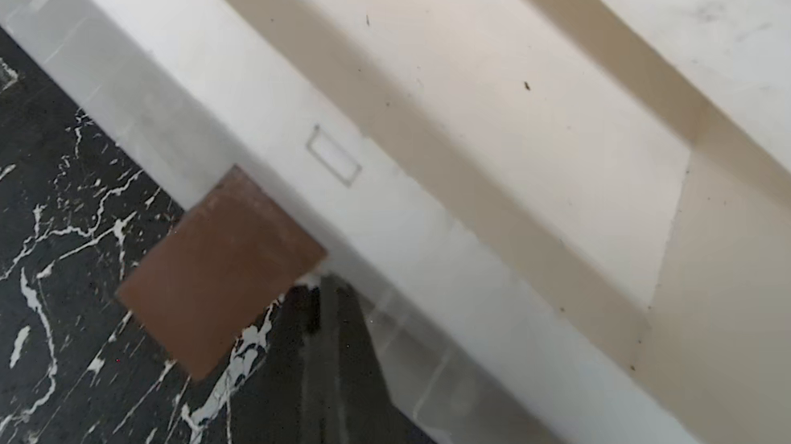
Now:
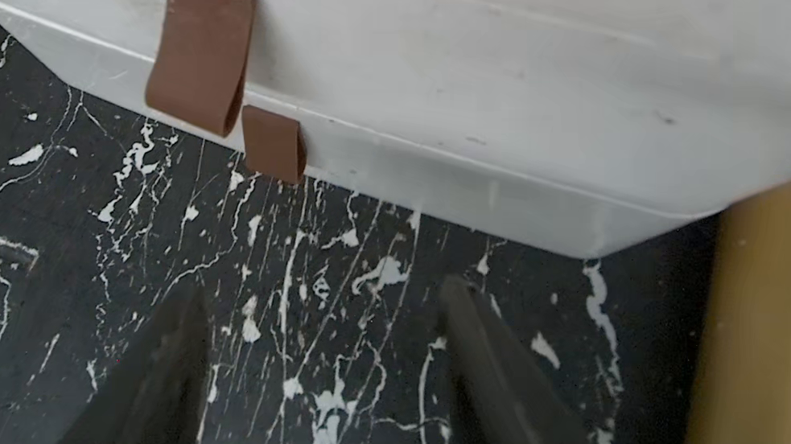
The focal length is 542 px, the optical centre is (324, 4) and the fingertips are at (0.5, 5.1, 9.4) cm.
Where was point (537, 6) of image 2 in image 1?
[748, 120]
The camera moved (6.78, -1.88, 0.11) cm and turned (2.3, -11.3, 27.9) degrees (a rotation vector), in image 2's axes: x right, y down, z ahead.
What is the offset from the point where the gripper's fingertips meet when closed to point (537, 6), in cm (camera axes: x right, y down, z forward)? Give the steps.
In image 1: (748, 120)
Lens distortion: small
Without the rotation = (748, 120) rotated by (-2.3, 11.3, -27.9) degrees = (966, -119)
Parallax in x = 966 - 537 = 429 px
Pixels from centre = 966 - 324 = 642 px
Depth = (focal length * move right - pixels from centre * move ahead) / parallax = (542 * 6.78 - 642 * 0.11) / 429 = (3674.76 - 70.62) / 429 = 3604.14 / 429 = 8.4 cm
Right of the camera = (x - centre x) * depth / focal length = (537 - 324) * 8.4 / 542 = 3.3 cm
Down from the camera = (y - centre y) * depth / focal length = (6 - 4) * 8.4 / 542 = 0.0 cm
Offset = (right, down, depth) - fingertips = (3.3, 0.0, 8.4) - (0.5, 5.1, 9.4) = (2.8, -5.1, -1.0) cm
Would closing now pinch that exact spot? no
